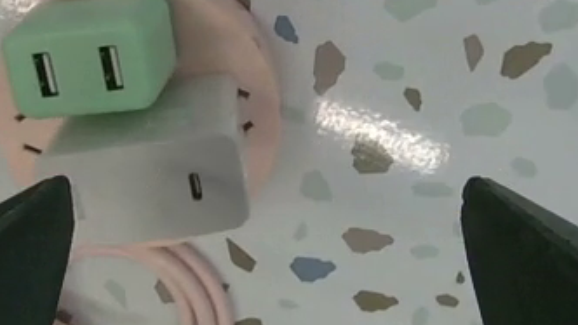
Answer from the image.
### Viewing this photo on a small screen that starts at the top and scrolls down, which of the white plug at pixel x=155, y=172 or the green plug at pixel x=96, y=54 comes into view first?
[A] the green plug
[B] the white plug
A

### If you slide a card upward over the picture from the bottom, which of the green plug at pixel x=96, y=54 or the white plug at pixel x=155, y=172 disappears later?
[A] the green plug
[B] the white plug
A

